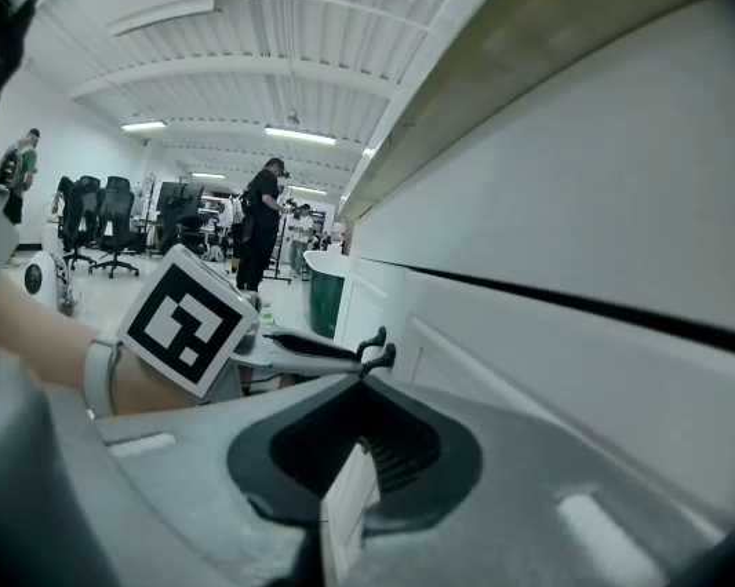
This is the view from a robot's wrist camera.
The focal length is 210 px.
| the point at (211, 178) distance from viewpoint | 153.0 inches |
| straight-line distance the point at (211, 178) to the handles near (389, 353) | 236.8 inches |
| the handles near (389, 353) range from camera | 6.8 inches |
| the point at (468, 109) camera depth | 3.2 inches |
| which nearer the point at (279, 374) or the point at (523, 288) | The point at (523, 288) |
| the point at (190, 258)–the point at (468, 109) distance | 7.1 inches |
